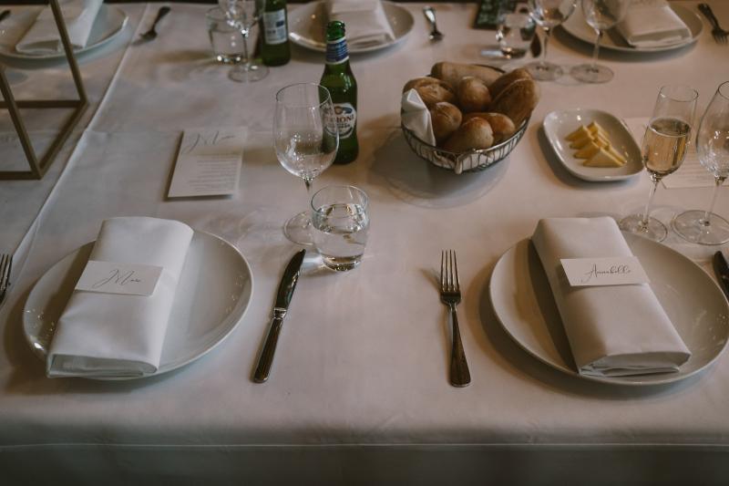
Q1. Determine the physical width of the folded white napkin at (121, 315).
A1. about 4.3 in

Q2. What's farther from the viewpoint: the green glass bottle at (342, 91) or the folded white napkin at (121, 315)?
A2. the green glass bottle

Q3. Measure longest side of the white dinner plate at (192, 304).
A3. about 10.7 in

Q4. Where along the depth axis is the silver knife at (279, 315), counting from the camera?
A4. about 44.9 in

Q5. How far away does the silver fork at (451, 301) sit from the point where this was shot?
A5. about 45.4 in

